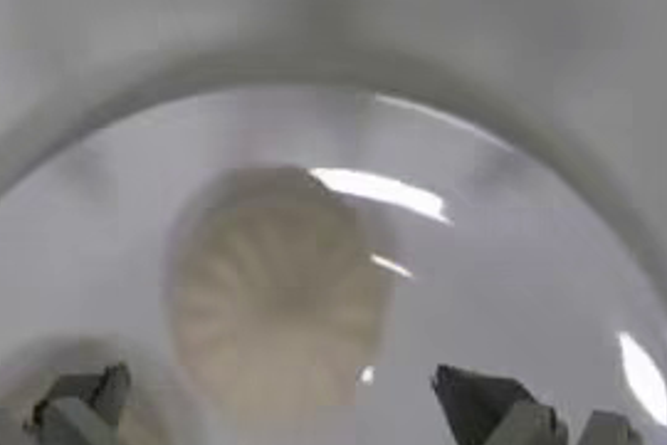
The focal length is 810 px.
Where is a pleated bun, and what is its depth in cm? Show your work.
Location: (280, 290)
Opposite edges: (196, 382), (360, 207)
Span in pixels = √((360 − 196)² + (382 − 207)²) = 240 px
True span ≈ 9.1 cm
Distance = focal length × true span ÷ span in pixels = 810 × 9.1 ÷ 240 = 30.7 cm
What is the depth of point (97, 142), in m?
0.284
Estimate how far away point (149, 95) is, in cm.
30.9
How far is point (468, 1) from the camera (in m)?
0.318
